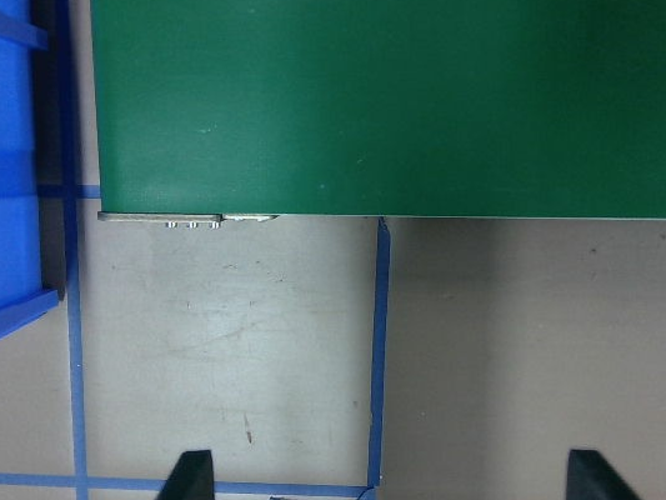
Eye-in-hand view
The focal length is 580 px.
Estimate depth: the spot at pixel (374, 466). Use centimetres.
47.2 centimeters
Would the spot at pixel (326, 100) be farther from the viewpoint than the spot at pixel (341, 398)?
no
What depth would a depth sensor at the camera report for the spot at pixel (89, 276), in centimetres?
45.7 centimeters
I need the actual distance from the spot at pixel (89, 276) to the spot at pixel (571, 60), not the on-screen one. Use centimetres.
37.9 centimeters
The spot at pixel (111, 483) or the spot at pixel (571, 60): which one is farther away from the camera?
the spot at pixel (111, 483)
